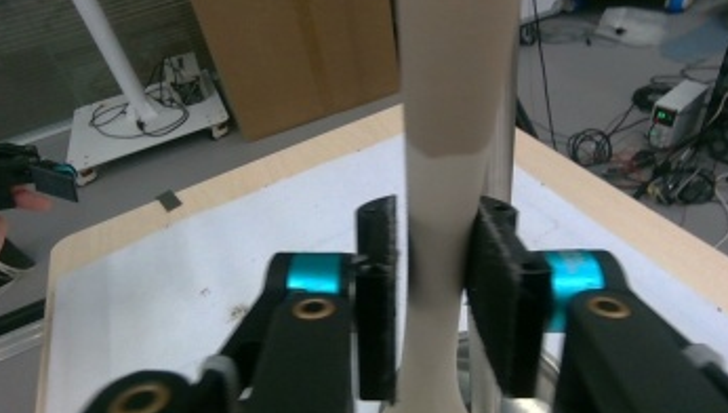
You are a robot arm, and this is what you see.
For this image, is the camera closer to the surface at (453,268) or not, when compared with the surface at (291,55)?
1. Yes 2. No
1
Guess how far the surface at (655,152) is from the lens.
1. 0.74 m 2. 1.49 m 3. 0.36 m
2
Now find how far the surface at (453,268) is from the surface at (59,89).
1. 2.73 m 2. 4.20 m
1
please estimate depth for the surface at (548,131)
1. 0.76 m 2. 0.50 m 3. 1.75 m 4. 1.16 m
3
the depth at the surface at (59,89)?
1. 2.30 m 2. 1.09 m 3. 4.86 m
1
